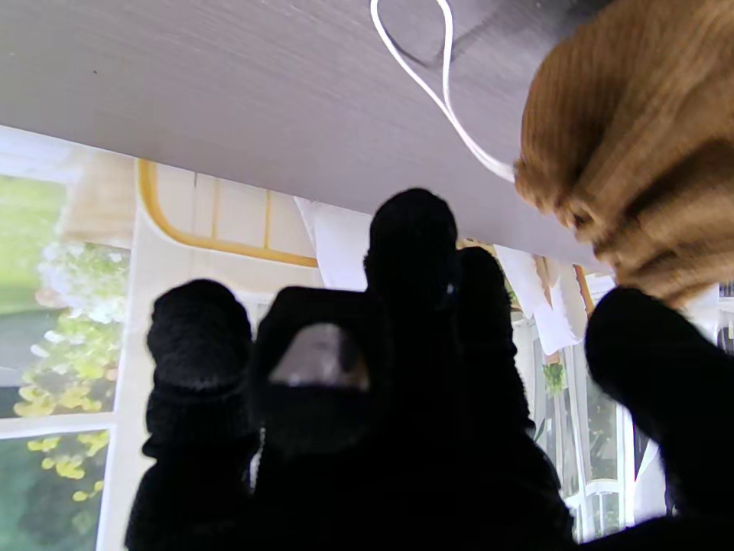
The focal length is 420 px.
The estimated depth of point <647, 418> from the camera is 6.7 cm.
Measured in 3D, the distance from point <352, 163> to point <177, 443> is 28.1 cm.
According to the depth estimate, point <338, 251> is 48.0 cm from the camera.
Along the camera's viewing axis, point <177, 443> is 7.7 cm out.
